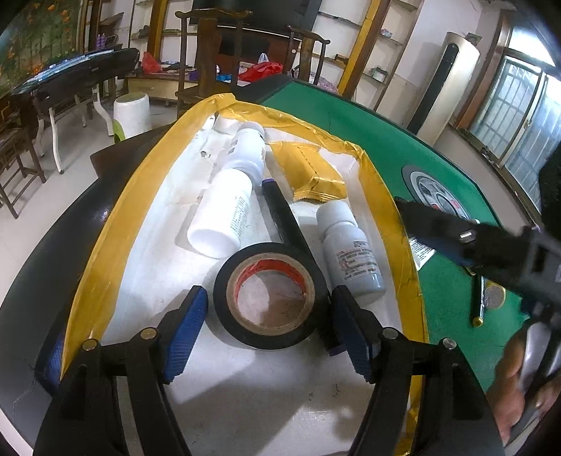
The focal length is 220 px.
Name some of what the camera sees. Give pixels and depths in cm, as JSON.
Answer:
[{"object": "black tape roll", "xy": [268, 315], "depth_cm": 12.2}, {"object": "black marker", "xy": [283, 221], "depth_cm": 16.1}, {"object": "yellow packet", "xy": [312, 174], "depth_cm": 17.5}]

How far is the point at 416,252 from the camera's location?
20.2 centimetres

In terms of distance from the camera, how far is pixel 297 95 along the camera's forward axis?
468 mm

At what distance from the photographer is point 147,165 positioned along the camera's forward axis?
0.360ft

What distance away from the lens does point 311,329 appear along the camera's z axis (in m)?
0.102

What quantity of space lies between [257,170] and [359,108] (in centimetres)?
58.8

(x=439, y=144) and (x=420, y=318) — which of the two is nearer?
(x=420, y=318)

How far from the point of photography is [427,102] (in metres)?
1.378

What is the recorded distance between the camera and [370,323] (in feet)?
0.261

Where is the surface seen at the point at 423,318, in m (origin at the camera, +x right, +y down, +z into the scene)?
(0.095, 0.059, 0.115)

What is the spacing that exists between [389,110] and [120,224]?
2.453 metres

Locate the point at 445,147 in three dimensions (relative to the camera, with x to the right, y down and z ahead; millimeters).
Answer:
(1548, -750, 1549)

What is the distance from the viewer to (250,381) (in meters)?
0.096

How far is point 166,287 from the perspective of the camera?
0.113 m

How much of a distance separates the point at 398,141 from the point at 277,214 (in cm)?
48.5

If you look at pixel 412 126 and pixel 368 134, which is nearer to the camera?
pixel 368 134

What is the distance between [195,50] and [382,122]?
2.273 metres

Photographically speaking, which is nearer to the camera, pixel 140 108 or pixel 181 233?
pixel 181 233
